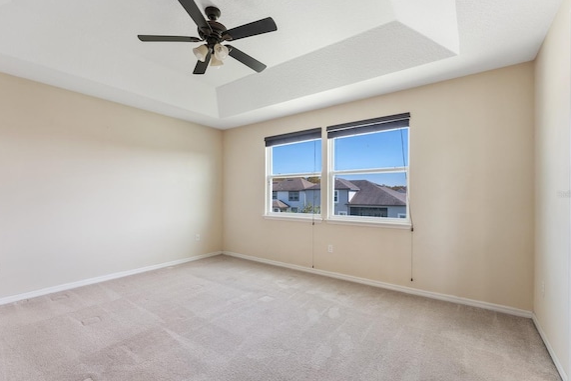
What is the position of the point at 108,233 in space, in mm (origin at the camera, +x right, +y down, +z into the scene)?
(-2532, 614, 3598)

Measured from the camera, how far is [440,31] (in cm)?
233

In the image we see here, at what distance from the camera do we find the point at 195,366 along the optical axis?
1805mm

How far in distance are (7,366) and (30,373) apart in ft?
0.76

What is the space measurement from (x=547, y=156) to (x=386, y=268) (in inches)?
76.5

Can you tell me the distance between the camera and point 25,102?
9.56ft

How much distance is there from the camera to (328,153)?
4.01 metres

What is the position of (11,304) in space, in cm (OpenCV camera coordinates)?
(-301, 125, 271)

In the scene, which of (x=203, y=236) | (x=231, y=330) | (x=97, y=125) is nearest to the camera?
(x=231, y=330)

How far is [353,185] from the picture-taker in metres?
3.86

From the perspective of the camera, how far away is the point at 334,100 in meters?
3.69

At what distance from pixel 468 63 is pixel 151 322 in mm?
4049

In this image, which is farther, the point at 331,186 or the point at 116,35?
the point at 331,186

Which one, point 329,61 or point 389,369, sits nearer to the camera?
point 389,369

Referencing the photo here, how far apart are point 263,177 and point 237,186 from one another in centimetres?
67

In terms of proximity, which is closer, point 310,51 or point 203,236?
point 310,51

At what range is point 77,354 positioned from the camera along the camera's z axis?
6.20 feet

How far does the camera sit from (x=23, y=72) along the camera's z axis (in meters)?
2.76

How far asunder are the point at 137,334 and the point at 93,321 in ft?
1.90

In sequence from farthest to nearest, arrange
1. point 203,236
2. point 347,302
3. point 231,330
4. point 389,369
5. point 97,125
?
1. point 203,236
2. point 97,125
3. point 347,302
4. point 231,330
5. point 389,369

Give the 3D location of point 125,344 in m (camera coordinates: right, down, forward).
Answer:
(-1.30, 1.25, 2.04)

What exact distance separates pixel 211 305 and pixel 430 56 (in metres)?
3.39

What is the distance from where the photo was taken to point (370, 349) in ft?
6.81
